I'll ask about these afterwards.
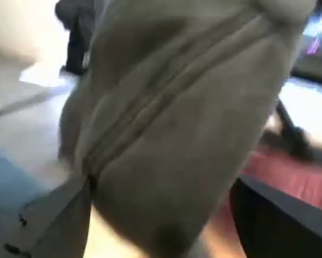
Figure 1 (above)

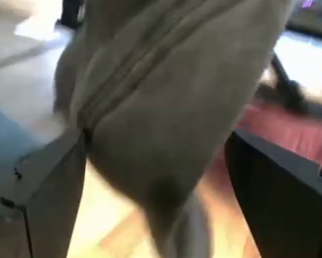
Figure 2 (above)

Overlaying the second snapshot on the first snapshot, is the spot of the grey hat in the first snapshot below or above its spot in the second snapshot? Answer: below
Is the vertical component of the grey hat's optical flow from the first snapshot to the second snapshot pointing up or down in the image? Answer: up
